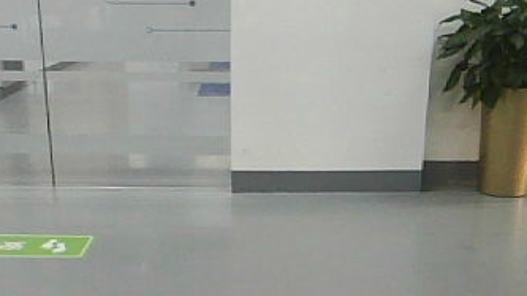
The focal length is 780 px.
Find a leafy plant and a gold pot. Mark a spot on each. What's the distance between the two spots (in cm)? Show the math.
Leafy plant: at (510, 41), depth ~ 345.4 cm
Gold pot: at (510, 125), depth ~ 370.2 cm
Gap in the image plane ~ 34.2 cm
Depth gap = 370.2 - 345.4 = 24.8 cm
Total distance = sqrt(gap in the image plane**2 + depth gap**2) = sqrt(34.2**2 + 24.8**2) = 42.2 cm
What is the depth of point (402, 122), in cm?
377.7
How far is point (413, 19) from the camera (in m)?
3.630
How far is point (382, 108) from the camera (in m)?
3.755
